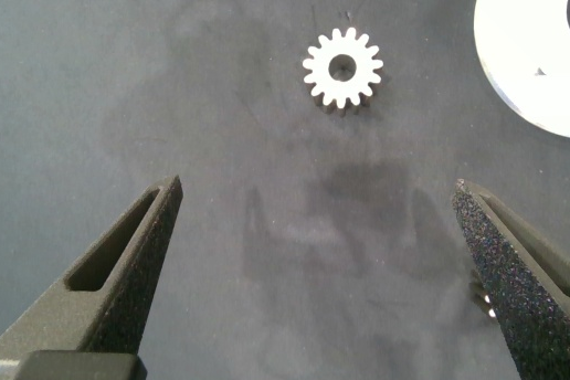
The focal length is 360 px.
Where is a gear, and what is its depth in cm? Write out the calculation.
Pixel: (342, 64)
Opposite edges: (332, 35), (353, 105)
Span in pixels = sqrt((353 - 332)^2 + (105 - 35)^2) = 73 px
Actual span ≈ 3.9 cm
Depth = focal length * actual span / span in pixels = 360 * 3.9 / 73 = 19.2 cm
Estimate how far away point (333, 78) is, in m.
0.214
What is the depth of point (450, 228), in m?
0.215
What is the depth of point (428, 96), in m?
0.210
